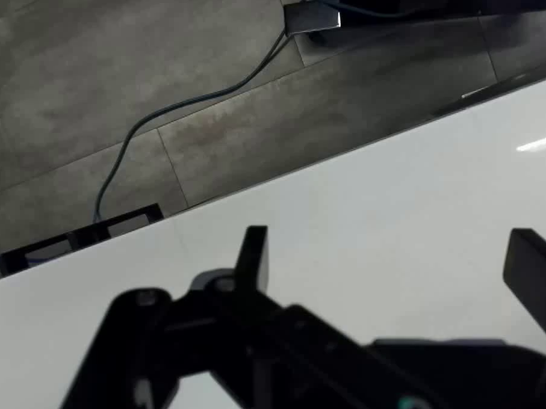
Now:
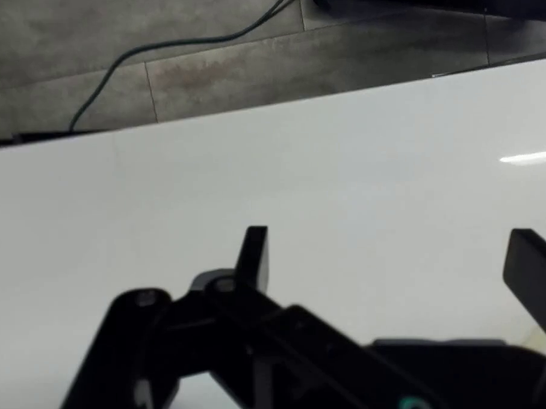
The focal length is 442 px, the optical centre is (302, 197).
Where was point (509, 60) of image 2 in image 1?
[511, 54]
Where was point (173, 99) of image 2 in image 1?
[190, 158]
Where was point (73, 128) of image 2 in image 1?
[99, 206]
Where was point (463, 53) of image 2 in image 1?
[464, 56]
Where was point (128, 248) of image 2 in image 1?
hidden
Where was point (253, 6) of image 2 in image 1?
[251, 54]
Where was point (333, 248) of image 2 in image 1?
[413, 288]
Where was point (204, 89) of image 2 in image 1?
[219, 142]
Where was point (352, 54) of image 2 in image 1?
[355, 80]
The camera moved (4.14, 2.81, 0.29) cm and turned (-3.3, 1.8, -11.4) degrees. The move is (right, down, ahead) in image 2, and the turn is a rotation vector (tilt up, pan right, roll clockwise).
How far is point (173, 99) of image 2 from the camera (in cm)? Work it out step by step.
Same point in image 1: (190, 158)
Lens distortion: small
Without the rotation = (190, 158) rotated by (3.3, -1.8, 11.4) degrees = (187, 109)
Parallax in x = 187 - 173 = 14 px
Pixels from centre = 187 - 302 = -115 px
Depth = (focal length · move right - pixels from centre · move ahead) / parallax = (442 · 4.14 - (-115) · 0.29) / 14 = (1829.88 - (-33.35)) / 14 = 1863.23 / 14 = 133.1 cm
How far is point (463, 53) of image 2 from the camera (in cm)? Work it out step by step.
Same point in image 1: (464, 56)
Lens distortion: small
Without the rotation = (464, 56) rotated by (3.3, -1.8, 11.4) degrees = (478, 63)
Parallax in x = 478 - 463 = 15 px
Pixels from centre = 478 - 302 = 176 px
Depth = (focal length · move right - pixels from centre · move ahead) / parallax = (442 · 4.14 - 176 · 0.29) / 15 = (1829.88 - 51.04) / 15 = 1778.84 / 15 = 118.6 cm
